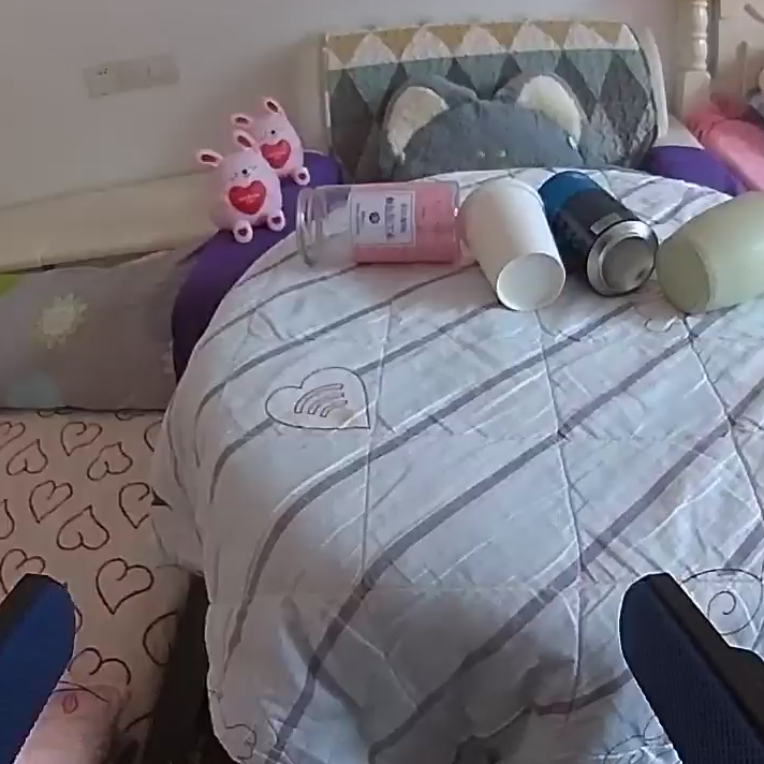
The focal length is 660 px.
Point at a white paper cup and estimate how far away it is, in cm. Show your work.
Pixel: (514, 243)
Edges: (472, 258), (551, 232)
Size in pixels = √((551 − 472)² + (258 − 232)²) = 83 px
Physical size ≈ 6.2 cm
Depth = focal length × physical size / size in pixels = 660 × 6.2 / 83 = 49.3 cm
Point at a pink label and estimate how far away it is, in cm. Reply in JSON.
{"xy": [375, 226], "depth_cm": 52.4}
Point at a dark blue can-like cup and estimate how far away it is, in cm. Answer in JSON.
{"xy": [600, 232], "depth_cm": 45.3}
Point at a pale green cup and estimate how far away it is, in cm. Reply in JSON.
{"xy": [729, 250], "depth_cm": 40.9}
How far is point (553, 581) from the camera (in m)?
0.29
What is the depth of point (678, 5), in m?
1.15
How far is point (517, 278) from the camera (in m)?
0.46
